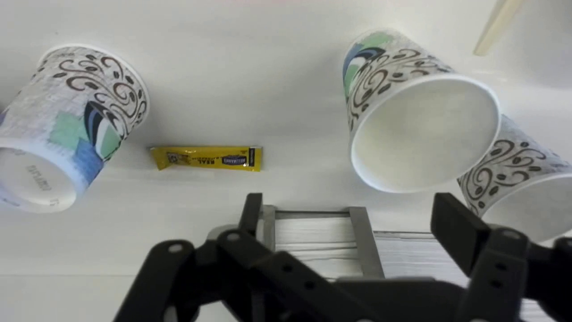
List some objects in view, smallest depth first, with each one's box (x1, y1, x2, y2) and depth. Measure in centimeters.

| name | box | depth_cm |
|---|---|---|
| patterned paper cup | [343, 30, 500, 193] | 22.1 |
| patterned paper cup | [0, 45, 149, 212] | 22.5 |
| patterned paper cup | [458, 115, 572, 242] | 23.2 |
| wooden stir stick | [474, 0, 524, 56] | 26.2 |
| yellow condiment packet | [150, 146, 262, 172] | 34.2 |

